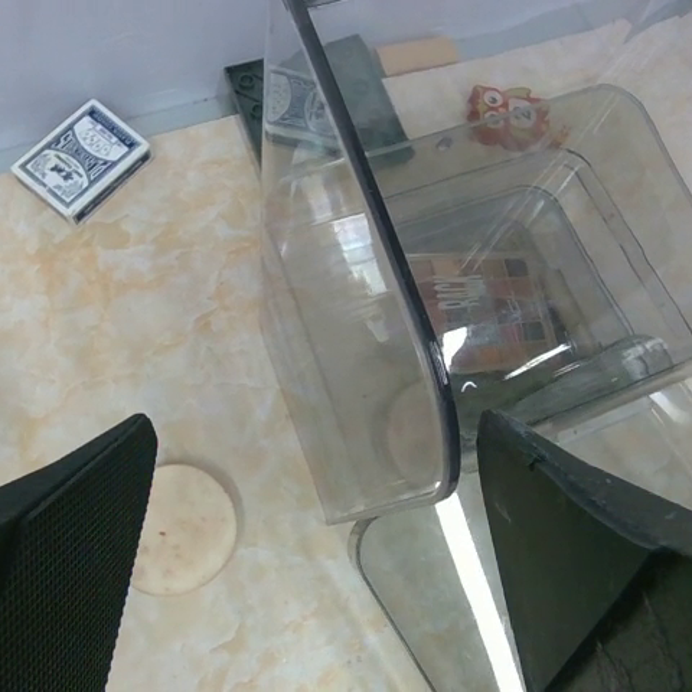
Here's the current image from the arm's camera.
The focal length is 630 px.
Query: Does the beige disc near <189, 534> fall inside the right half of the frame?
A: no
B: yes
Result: A
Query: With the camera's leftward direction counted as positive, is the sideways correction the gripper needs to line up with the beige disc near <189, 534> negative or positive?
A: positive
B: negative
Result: A
